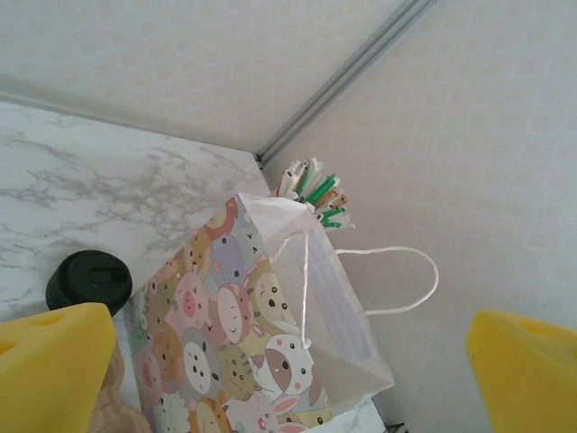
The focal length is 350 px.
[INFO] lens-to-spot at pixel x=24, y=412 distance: 6.6 cm
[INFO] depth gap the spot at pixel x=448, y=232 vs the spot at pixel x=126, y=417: 33.4 cm
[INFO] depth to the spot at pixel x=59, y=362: 7.5 cm
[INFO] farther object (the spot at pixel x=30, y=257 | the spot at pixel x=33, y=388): The spot at pixel x=30, y=257
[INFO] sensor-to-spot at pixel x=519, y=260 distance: 62.2 cm
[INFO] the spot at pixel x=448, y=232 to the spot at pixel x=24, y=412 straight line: 73.3 cm
